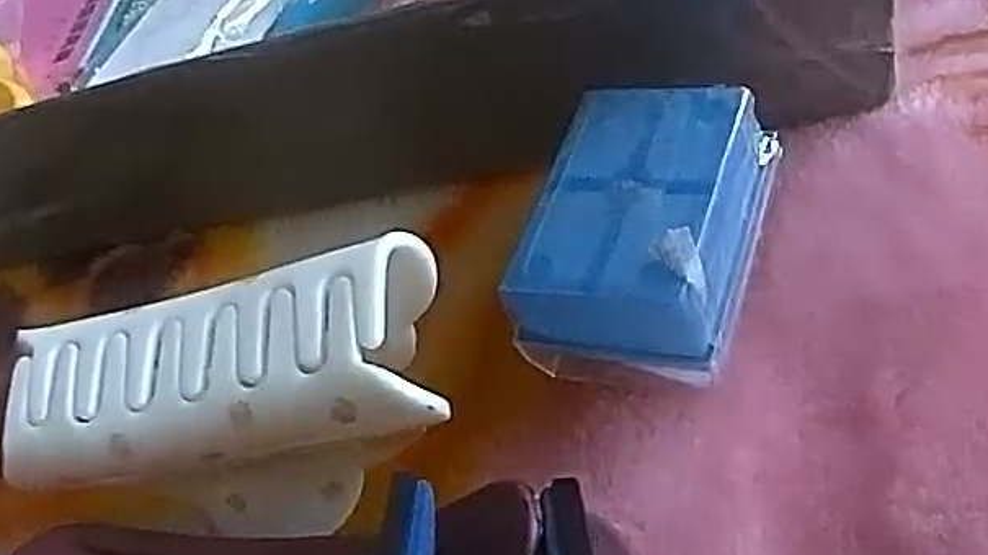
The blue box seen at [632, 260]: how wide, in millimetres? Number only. 33
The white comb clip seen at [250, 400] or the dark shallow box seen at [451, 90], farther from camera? dark shallow box
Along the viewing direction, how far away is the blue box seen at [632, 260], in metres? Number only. 0.138
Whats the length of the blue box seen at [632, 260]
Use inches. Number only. 1.9
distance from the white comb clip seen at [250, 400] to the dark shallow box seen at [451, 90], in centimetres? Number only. 6.6
